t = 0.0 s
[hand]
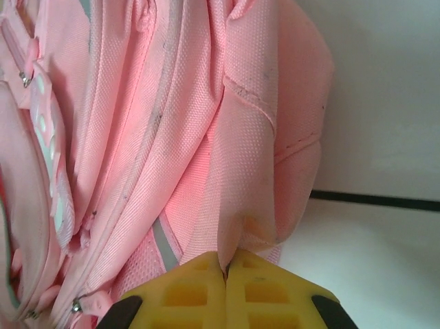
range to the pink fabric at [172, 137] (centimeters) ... 11
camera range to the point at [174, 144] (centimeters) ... 11
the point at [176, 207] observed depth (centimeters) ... 13
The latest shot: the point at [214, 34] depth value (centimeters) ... 10
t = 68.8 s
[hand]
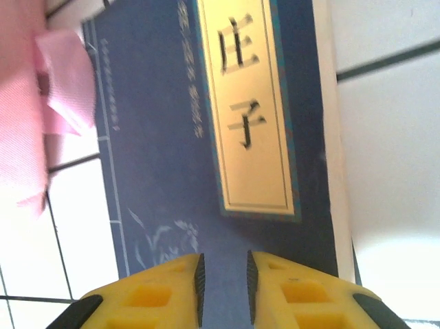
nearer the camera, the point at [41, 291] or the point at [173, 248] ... point at [173, 248]
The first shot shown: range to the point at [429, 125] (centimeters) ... 9
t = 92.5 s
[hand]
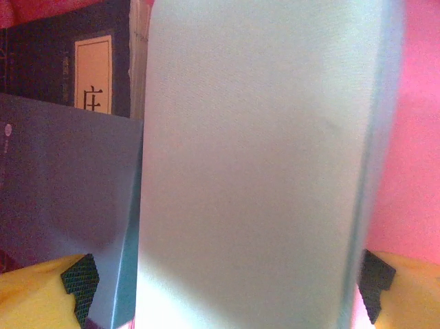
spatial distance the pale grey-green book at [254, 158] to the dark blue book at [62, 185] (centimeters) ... 10
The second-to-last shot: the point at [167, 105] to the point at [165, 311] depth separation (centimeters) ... 8
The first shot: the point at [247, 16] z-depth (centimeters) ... 9
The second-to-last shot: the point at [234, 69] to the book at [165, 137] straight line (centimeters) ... 5
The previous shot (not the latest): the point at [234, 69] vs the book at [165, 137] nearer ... point at [234, 69]
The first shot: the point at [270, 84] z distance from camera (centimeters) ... 9
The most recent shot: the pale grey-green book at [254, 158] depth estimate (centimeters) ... 8
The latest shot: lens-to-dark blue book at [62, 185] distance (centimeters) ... 14
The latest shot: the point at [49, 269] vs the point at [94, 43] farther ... point at [94, 43]
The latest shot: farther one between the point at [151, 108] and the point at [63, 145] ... point at [63, 145]
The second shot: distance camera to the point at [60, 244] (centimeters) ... 20
